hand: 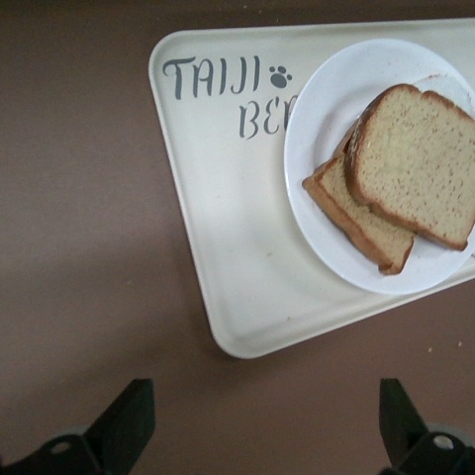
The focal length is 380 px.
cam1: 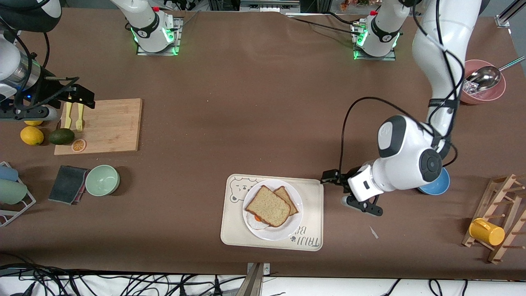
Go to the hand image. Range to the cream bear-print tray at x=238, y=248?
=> ~0.324 meters
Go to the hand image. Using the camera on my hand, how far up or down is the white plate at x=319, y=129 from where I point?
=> 0.144 meters up
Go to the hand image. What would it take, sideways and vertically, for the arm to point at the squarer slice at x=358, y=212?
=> 0.066 meters right and 0.073 meters up
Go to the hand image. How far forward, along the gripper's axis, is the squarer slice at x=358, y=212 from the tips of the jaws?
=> ~0.165 meters
